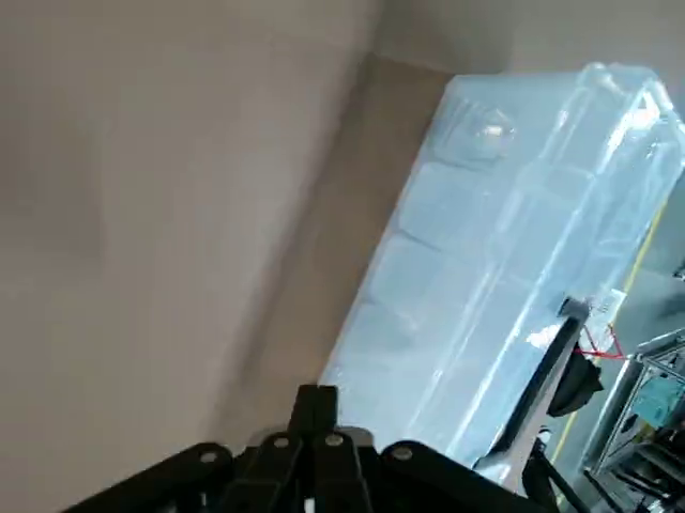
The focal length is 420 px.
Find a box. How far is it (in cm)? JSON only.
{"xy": [514, 290], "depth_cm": 22.4}
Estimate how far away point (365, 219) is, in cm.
29.1
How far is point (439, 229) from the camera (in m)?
0.260
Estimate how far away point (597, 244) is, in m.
0.274
